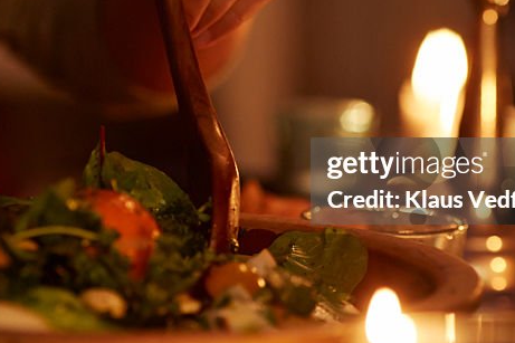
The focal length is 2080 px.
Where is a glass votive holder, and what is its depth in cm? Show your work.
Pixel: (425, 228)
Edge pixels: (368, 213), (465, 237)
Size in pixels = √((465 - 368)² + (237 - 213)²) = 100 px
True size ≈ 4.9 cm
Depth = focal length × true size / size in pixels = 2080 × 4.9 / 100 = 101.9 cm
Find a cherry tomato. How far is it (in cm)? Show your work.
Pixel: (125, 226)
Edge pixels: (102, 190), (146, 272)
Size in pixels = √((146 - 102)² + (272 - 190)²) = 93 px
True size ≈ 3.9 cm
Depth = focal length × true size / size in pixels = 2080 × 3.9 / 93 = 87.2 cm
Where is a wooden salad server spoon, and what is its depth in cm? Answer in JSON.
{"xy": [182, 43], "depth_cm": 99.0}
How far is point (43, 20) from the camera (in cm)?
154.6
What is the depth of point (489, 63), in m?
1.20
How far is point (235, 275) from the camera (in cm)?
87.7
